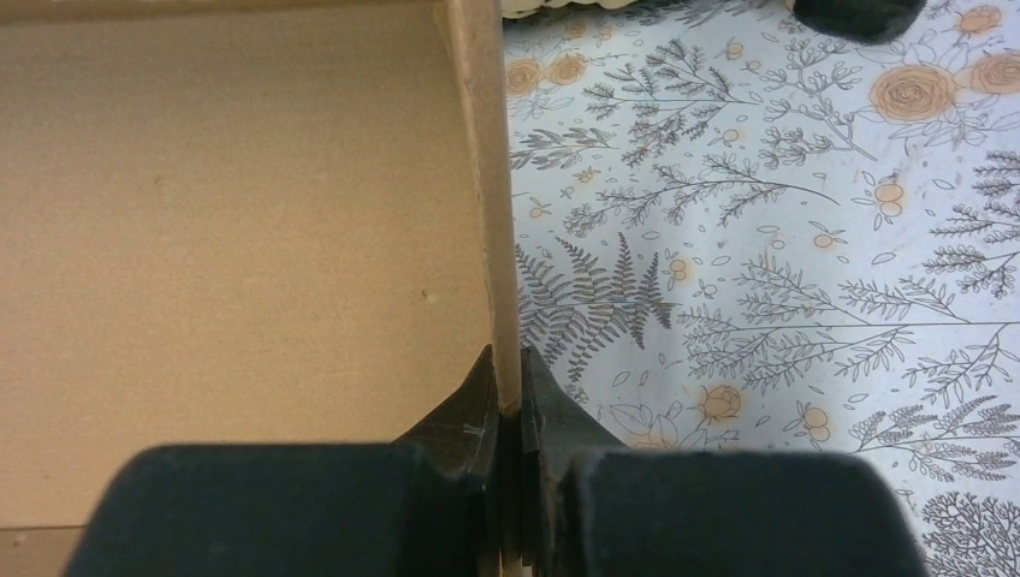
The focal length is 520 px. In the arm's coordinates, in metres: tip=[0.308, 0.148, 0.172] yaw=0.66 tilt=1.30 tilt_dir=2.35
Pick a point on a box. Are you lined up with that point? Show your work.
Box: pixel (260, 291)
Where the gripper would land, going straight down: (633, 433)
Offset right in the image: about -0.070 m
Offset up in the image: about 0.020 m
Image right, in the arm's axes = (cos(yaw), sin(yaw)) = (cos(0.66), sin(0.66)) = (0.790, 0.613)
Image up, in the arm's axes = (-sin(yaw), cos(yaw)) = (-0.613, 0.790)
Move = offset right * image right + offset up * image up = -0.070 * (0.790, 0.613) + 0.020 * (-0.613, 0.790) = (-0.068, -0.027) m
New position = tip + move = (0.308, 0.148) + (-0.068, -0.027) = (0.240, 0.121) m
Distance to move = sqrt((-0.068)^2 + (-0.027)^2) = 0.073 m
Lined up (within 0.02 m)? 0.073 >= 0.02, so no
